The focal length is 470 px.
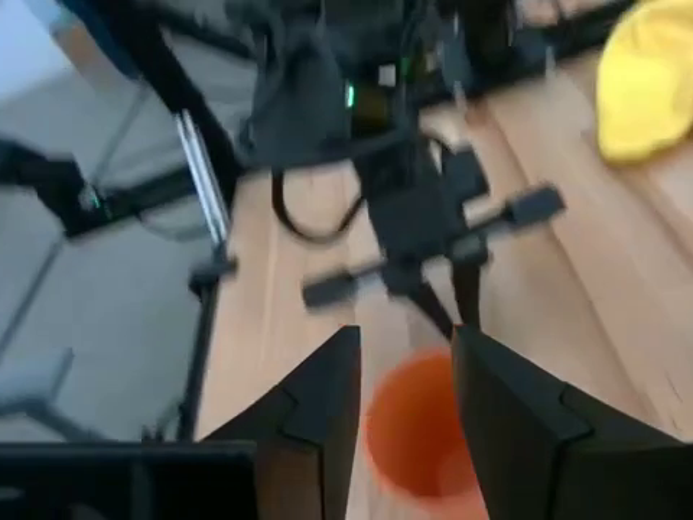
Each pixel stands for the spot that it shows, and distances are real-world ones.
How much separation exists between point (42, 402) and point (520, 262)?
736 mm

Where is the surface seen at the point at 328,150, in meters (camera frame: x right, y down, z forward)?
(-0.009, -0.059, 0.255)

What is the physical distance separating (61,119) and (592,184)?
411.5 cm

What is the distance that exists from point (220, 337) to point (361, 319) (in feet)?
0.479

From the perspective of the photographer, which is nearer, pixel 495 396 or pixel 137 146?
pixel 495 396

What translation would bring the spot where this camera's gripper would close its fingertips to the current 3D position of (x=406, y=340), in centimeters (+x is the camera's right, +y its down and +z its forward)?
(3.3, 4.5, 26.6)

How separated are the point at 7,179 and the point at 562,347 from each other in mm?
650

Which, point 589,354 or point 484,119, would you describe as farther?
point 484,119

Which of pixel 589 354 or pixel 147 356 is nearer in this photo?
pixel 589 354

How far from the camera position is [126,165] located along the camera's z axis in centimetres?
272.5

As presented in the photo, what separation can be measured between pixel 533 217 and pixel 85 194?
24.46 inches

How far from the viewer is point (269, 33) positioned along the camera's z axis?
25.5 cm

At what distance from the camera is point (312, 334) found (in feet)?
1.366

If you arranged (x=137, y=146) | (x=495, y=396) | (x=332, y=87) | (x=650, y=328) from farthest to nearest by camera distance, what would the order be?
(x=137, y=146), (x=650, y=328), (x=332, y=87), (x=495, y=396)

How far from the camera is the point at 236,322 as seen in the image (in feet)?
1.519

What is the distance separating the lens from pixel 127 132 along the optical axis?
3.027 m

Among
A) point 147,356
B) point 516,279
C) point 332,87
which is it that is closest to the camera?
point 332,87

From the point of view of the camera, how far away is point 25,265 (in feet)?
8.027

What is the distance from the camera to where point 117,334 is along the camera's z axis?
70.96 inches

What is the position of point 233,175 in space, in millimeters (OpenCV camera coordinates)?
(-148, -111, 626)

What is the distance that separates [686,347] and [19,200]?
11.817 feet

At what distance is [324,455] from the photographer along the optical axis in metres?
0.061

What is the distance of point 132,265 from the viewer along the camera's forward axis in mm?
2079

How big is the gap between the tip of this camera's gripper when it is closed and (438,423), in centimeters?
19.2

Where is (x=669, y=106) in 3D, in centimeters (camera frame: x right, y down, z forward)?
(28.7, -13.7, 40.2)

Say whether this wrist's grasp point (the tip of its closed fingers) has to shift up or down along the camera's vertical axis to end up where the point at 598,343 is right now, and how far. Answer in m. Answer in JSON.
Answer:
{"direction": "down", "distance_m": 0.038}

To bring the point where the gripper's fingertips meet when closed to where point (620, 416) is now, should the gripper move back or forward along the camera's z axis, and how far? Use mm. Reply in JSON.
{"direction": "back", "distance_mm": 44}
